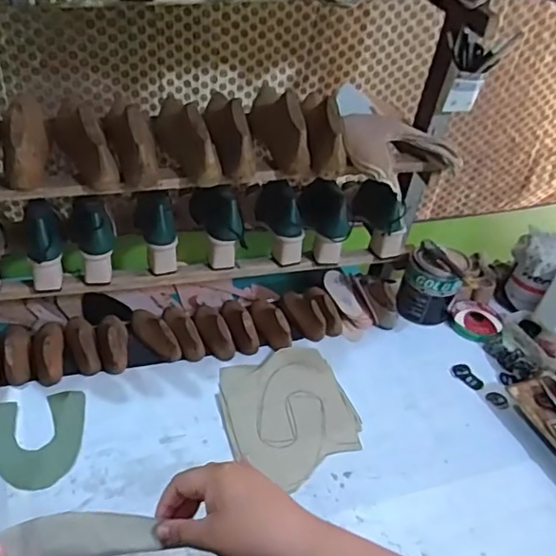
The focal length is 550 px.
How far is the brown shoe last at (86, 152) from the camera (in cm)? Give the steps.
Edges: (65, 101), (102, 193)
Real size ~ 15.4 cm
Size in the image = sqrt((102 - 65)**2 + (193 - 101)**2) = 99 px
Distance from the camera = focal length * real size / size in the image = 550 * 15.4 / 99 = 85.6 cm
